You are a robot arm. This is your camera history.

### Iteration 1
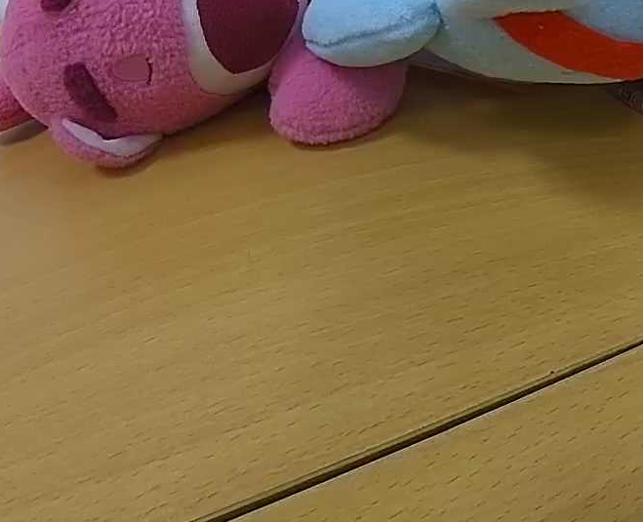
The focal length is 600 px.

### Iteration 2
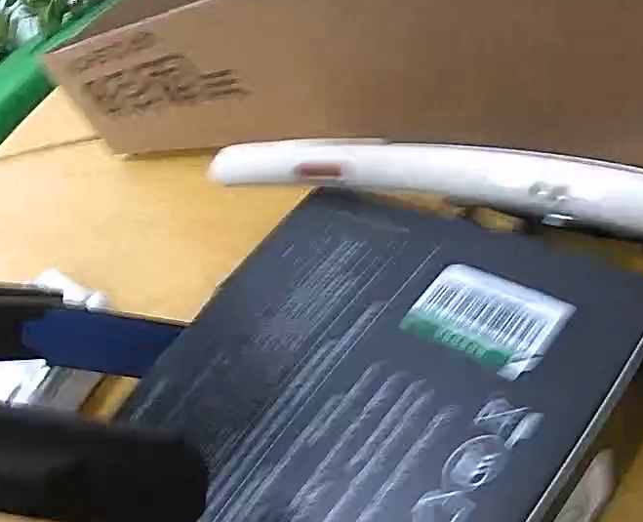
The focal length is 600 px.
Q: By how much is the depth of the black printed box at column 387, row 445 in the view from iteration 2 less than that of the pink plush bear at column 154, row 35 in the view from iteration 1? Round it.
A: 8cm
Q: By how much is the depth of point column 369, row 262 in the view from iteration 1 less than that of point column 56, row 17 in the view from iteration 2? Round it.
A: 113cm
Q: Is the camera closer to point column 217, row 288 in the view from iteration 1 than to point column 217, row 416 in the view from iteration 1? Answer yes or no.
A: no
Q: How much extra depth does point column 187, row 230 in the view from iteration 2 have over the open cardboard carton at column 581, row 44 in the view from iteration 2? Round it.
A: 12cm
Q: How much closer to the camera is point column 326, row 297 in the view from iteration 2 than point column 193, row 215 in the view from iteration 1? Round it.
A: 5cm
